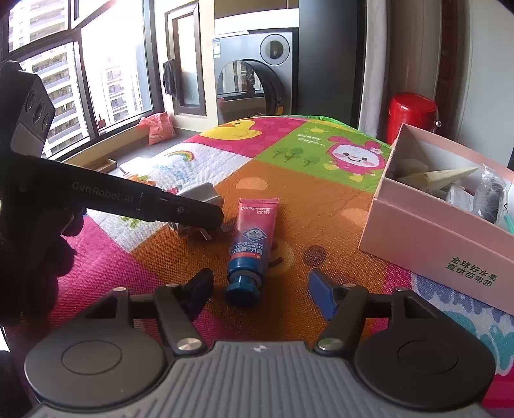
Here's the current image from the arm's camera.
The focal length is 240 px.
estimated 3D distance, the toothpaste tube seen at [250, 247] to the red pedestal bin seen at [413, 109]: 105.9cm.
closer to viewer the front-loading washing machine seen at [254, 66] vs the pink box seen at [413, 230]: The pink box.
the red pedestal bin seen at [413, 109]/the toothpaste tube seen at [250, 247] farther from lens: The red pedestal bin.
estimated width of the toothpaste tube seen at [250, 247]: 2.8cm.
